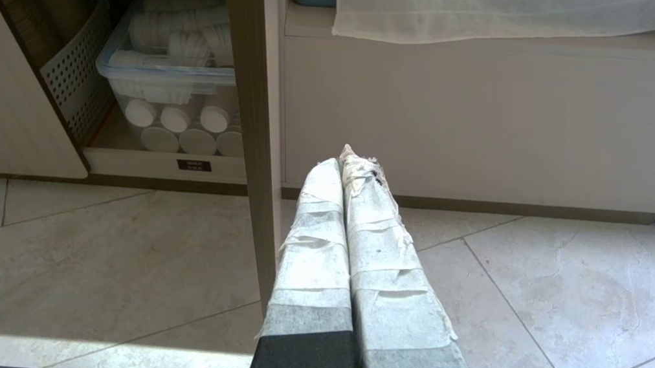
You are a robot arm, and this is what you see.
The distance between the lens and point 118,197 is 92.5 cm.
The camera's distance to point 83,182 is greater than its distance to point 646,55 by 27.1 cm.
A straight line from point 440,282 to point 580,156 would be 36.8 cm long.
Seen from the camera, point 245,236 lies at a depth of 88.4 cm.
